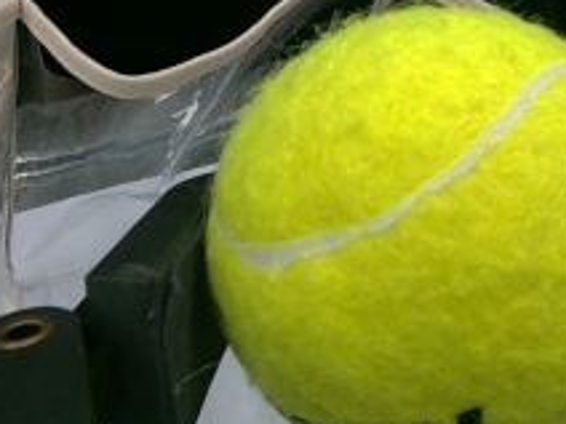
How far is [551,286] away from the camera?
0.057 metres

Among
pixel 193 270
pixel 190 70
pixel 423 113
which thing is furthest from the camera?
pixel 190 70

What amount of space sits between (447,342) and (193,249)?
1.44 inches

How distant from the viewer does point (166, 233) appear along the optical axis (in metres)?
0.082

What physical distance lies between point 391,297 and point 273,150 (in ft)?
0.073

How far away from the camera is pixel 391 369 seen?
0.207ft

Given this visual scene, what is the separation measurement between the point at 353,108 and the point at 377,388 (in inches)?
1.23

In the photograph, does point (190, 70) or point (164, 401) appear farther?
point (190, 70)

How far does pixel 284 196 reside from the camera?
0.067 metres

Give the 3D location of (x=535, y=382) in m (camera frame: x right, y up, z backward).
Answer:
(0.027, -0.019, -0.061)

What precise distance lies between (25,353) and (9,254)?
328 mm

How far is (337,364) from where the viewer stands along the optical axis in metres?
0.066

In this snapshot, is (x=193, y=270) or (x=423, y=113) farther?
(x=193, y=270)

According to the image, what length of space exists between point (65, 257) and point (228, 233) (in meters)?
0.359

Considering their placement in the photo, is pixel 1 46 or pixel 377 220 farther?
pixel 1 46

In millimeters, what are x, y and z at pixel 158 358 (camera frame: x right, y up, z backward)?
(-14, -17, -73)

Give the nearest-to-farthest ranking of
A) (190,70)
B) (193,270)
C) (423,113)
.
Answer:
1. (423,113)
2. (193,270)
3. (190,70)

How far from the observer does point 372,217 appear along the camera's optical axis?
6.0 centimetres

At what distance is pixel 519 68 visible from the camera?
6.1 centimetres

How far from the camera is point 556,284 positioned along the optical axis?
0.057m

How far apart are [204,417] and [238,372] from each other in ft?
0.102

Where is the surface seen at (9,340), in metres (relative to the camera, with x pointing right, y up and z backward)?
(-0.030, -0.014, -0.072)

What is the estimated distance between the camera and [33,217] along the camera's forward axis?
425mm
